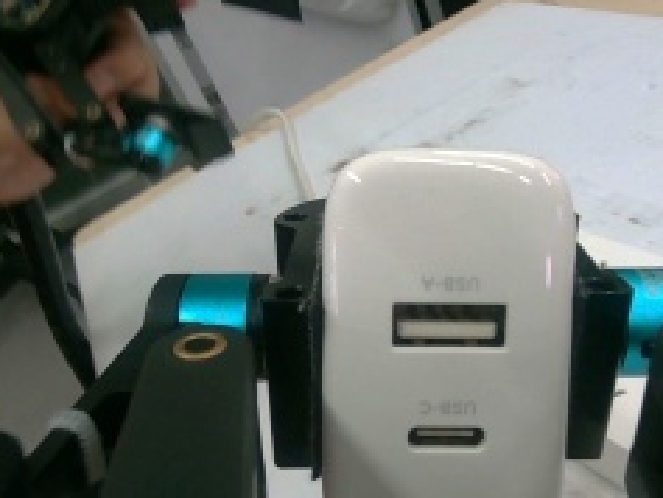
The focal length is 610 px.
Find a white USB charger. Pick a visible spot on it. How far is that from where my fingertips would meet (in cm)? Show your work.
Where the fingertips would meet: pixel (419, 314), depth ~ 11.2 cm
White USB charger: pixel (448, 365), depth ~ 7.6 cm
Forward = object depth - fingertip depth = 7.6 - 11.2 = -3.6 cm
Right of the fingertips ~ 0.1 cm
Down from the fingertips ~ 0.4 cm
Distance = sqrt(forward**2 + right**2 + down**2) = sqrt((-3.6)**2 + 0.1**2 + 0.4**2) = 3.6 cm
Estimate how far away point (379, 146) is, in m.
0.474
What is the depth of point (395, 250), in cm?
7.4
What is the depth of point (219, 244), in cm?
44.1
